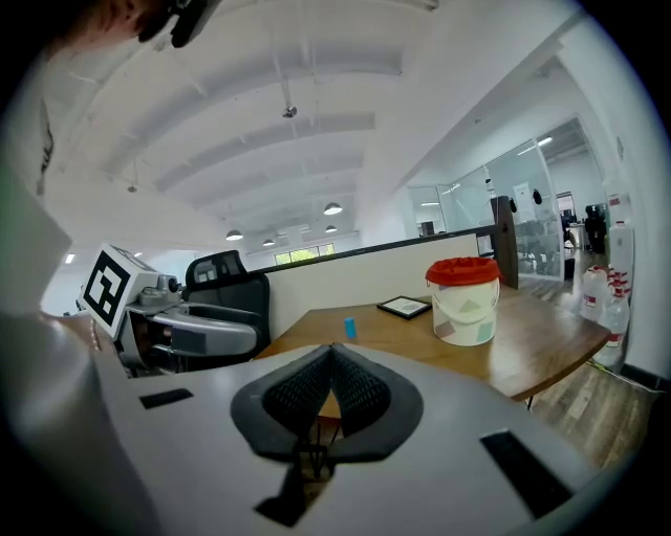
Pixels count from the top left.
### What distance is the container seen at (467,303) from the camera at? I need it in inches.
About 11.4in.

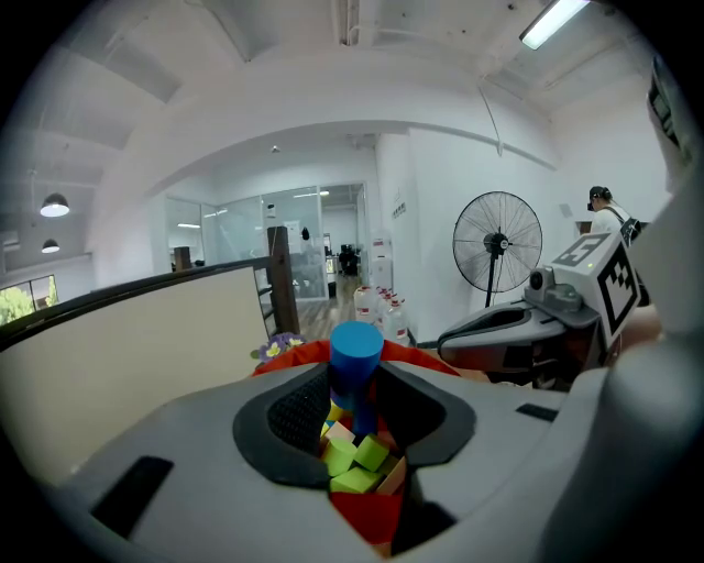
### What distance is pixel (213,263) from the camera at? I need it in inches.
About 120.9in.

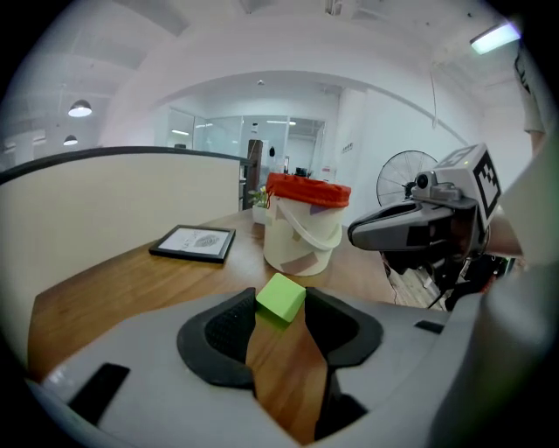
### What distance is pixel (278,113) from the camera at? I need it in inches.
About 106.1in.

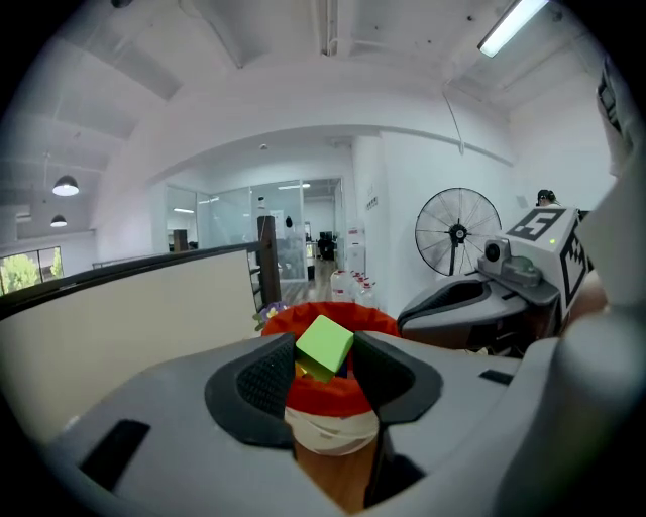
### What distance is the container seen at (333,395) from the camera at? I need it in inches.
About 3.9in.

